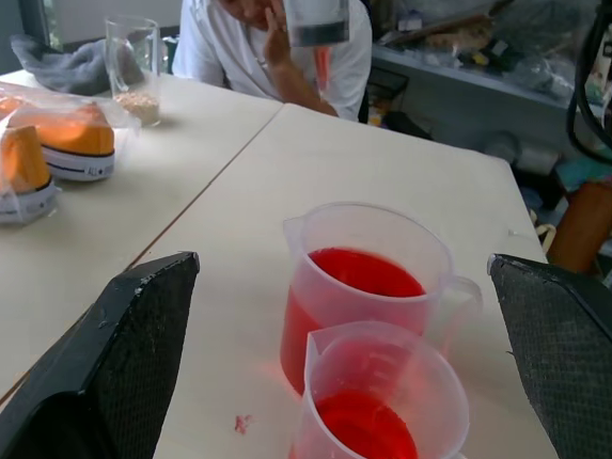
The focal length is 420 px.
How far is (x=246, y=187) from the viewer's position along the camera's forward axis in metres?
0.471

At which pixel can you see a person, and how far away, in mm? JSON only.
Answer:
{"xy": [272, 43], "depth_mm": 888}

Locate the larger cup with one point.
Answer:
[367, 288]

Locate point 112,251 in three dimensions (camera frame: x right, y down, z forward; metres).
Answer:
(-0.159, 0.018, 0.344)

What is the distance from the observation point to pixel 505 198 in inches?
22.39

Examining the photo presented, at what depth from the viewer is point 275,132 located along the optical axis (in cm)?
61.8

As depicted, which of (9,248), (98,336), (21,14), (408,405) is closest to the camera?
(98,336)

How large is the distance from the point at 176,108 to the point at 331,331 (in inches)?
20.24

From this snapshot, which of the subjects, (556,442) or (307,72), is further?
(307,72)

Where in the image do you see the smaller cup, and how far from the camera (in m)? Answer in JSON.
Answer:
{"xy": [383, 428], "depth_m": 0.225}

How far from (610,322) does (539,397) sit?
21 millimetres

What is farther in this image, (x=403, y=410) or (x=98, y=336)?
(x=403, y=410)

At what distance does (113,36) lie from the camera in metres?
0.487

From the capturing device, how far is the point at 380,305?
211 mm

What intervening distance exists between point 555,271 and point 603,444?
1.17 inches

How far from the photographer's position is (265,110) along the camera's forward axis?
0.689 meters

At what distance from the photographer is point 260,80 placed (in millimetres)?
1001

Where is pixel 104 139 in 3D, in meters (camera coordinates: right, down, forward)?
(-0.196, -0.088, 0.407)

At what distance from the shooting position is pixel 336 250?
282 millimetres

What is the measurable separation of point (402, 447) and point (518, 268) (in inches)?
6.51
